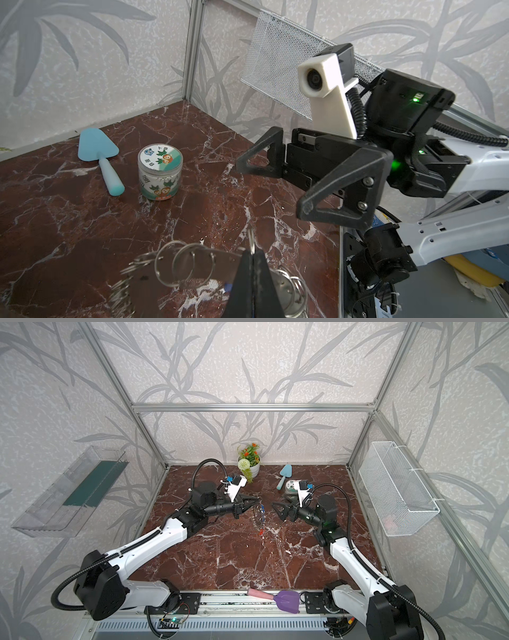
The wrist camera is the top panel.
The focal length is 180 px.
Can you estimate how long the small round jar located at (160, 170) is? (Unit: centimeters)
11.6 cm.
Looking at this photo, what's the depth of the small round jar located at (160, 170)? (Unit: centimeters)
34.7 cm.
